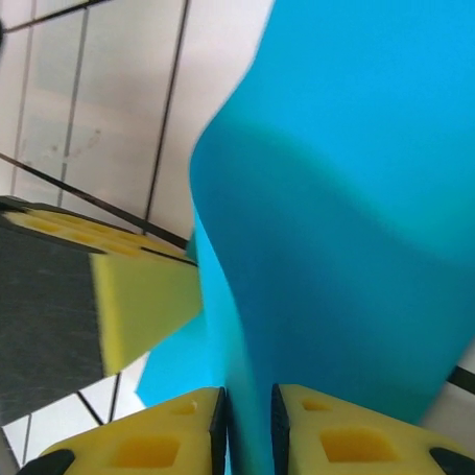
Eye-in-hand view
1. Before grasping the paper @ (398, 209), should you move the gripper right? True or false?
True
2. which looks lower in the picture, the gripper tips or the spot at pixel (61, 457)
The spot at pixel (61, 457)
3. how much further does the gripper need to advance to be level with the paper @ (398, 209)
1.9 centimetres
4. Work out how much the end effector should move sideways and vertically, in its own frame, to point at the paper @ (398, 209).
Right: 3.3 centimetres, then up: 4.1 centimetres
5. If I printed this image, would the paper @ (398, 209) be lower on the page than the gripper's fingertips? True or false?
False
